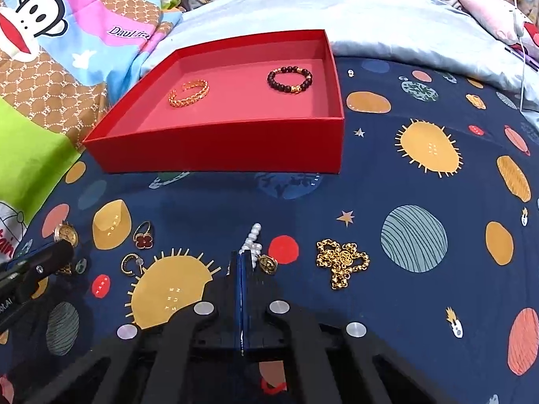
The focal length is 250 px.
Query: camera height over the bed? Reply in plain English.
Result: The lens's height over the bed is 13.8 centimeters.
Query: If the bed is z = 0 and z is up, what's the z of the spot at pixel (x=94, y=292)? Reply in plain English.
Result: Measured up from the bed, the spot at pixel (x=94, y=292) is at 0.0 centimeters.
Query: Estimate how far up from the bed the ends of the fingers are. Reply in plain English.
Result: The tool tip's height over the bed is 1.7 centimeters.
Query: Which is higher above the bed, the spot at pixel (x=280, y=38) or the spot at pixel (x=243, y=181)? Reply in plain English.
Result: The one that's higher is the spot at pixel (x=280, y=38).
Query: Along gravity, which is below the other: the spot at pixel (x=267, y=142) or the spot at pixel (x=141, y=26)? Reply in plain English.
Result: The one that's lower is the spot at pixel (x=267, y=142).
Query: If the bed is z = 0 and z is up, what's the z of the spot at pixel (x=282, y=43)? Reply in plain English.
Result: Measured up from the bed, the spot at pixel (x=282, y=43) is at 2.9 centimeters.
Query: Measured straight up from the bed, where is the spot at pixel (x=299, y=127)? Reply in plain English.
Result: The spot at pixel (x=299, y=127) is 4.4 centimeters above the bed.
